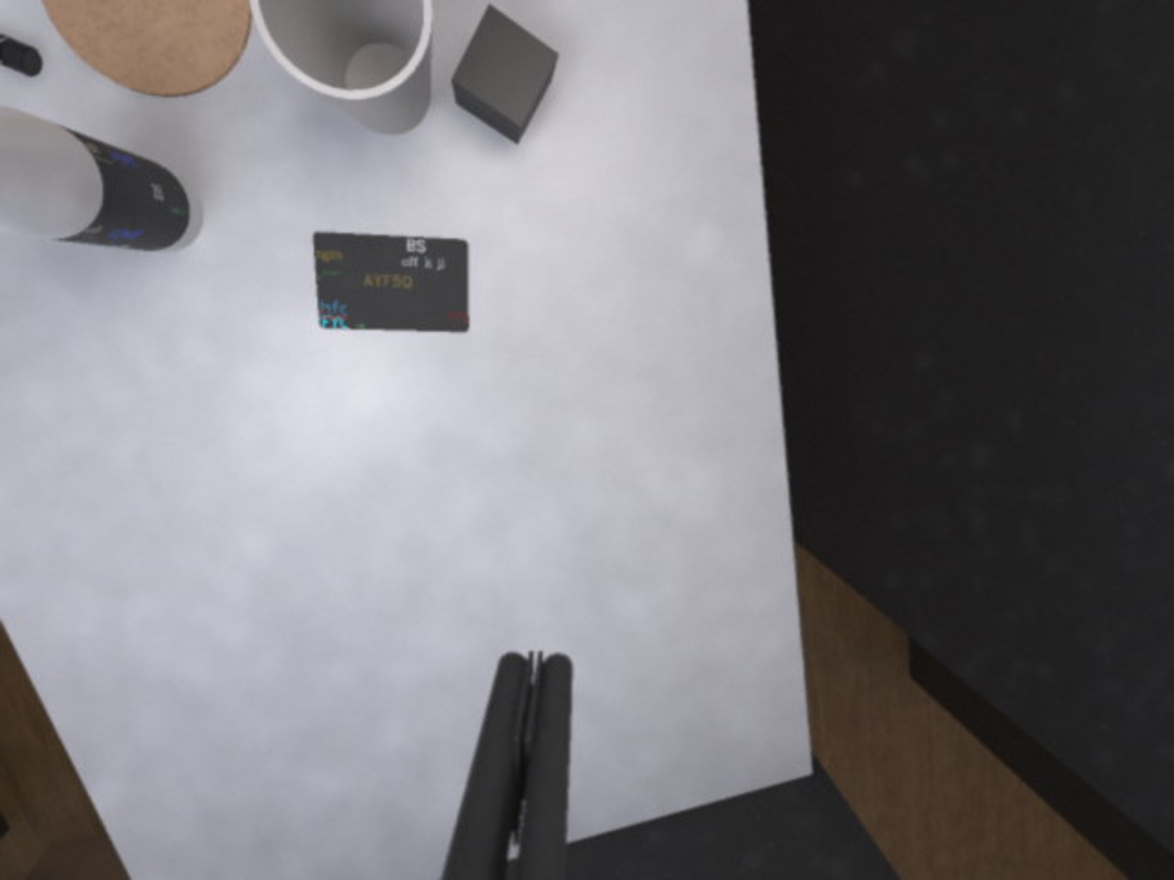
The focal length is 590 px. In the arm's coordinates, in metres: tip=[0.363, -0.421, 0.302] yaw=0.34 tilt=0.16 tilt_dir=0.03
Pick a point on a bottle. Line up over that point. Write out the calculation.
Bottle: at (90, 189)
Where the gripper would land: (508, 442)
Offset right in the image ≈ -0.164 m
Offset up in the image ≈ 0.129 m
Image right, in the arm's axes = (cos(yaw), sin(yaw)) = (cos(0.34), sin(0.34)) = (0.943, 0.333)
Image up, in the arm's axes = (-sin(yaw), cos(yaw)) = (-0.333, 0.943)
Move = offset right * image right + offset up * image up = -0.164 * (0.943, 0.333) + 0.129 * (-0.333, 0.943) = (-0.198, 0.067) m
Goal = tip + move = (0.363, -0.421) + (-0.198, 0.067) = (0.165, -0.354) m
Length of the move = sqrt((-0.198)^2 + 0.067^2) = 0.209 m
Lined up already (within 0.02 m)? 0.209 >= 0.02, so no
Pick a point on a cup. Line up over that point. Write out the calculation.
Cup: at (356, 55)
Where the gripper would land: (508, 442)
Offset right in the image ≈ -0.078 m
Offset up in the image ≈ 0.213 m
Image right, in the arm's axes = (cos(yaw), sin(yaw)) = (cos(0.34), sin(0.34)) = (0.943, 0.333)
Image up, in the arm's axes = (-sin(yaw), cos(yaw)) = (-0.333, 0.943)
Move = offset right * image right + offset up * image up = -0.078 * (0.943, 0.333) + 0.213 * (-0.333, 0.943) = (-0.144, 0.175) m
Goal = tip + move = (0.363, -0.421) + (-0.144, 0.175) = (0.219, -0.246) m
Length of the move = sqrt((-0.144)^2 + 0.175^2) = 0.227 m
Lined up already (within 0.02 m)? 0.227 >= 0.02, so no
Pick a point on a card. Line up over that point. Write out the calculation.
Card: at (391, 283)
Where the gripper would land: (508, 442)
Offset right in the image ≈ -0.067 m
Offset up in the image ≈ 0.098 m
Image right, in the arm's axes = (cos(yaw), sin(yaw)) = (cos(0.34), sin(0.34)) = (0.943, 0.333)
Image up, in the arm's axes = (-sin(yaw), cos(yaw)) = (-0.333, 0.943)
Move = offset right * image right + offset up * image up = -0.067 * (0.943, 0.333) + 0.098 * (-0.333, 0.943) = (-0.096, 0.070) m
Goal = tip + move = (0.363, -0.421) + (-0.096, 0.070) = (0.267, -0.351) m
Length of the move = sqrt((-0.096)^2 + 0.070^2) = 0.119 m
Lined up already (within 0.02 m)? 0.119 >= 0.02, so no
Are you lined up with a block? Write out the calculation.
Block: at (503, 74)
Where the gripper would land: (508, 442)
Offset right in the image ≈ -0.003 m
Offset up in the image ≈ 0.199 m
Image right, in the arm's axes = (cos(yaw), sin(yaw)) = (cos(0.34), sin(0.34)) = (0.943, 0.333)
Image up, in the arm's axes = (-sin(yaw), cos(yaw)) = (-0.333, 0.943)
Move = offset right * image right + offset up * image up = -0.003 * (0.943, 0.333) + 0.199 * (-0.333, 0.943) = (-0.069, 0.187) m
Goal = tip + move = (0.363, -0.421) + (-0.069, 0.187) = (0.294, -0.234) m
Length of the move = sqrt((-0.069)^2 + 0.187^2) = 0.199 m
Lined up (within 0.02 m)? 0.199 >= 0.02, so no
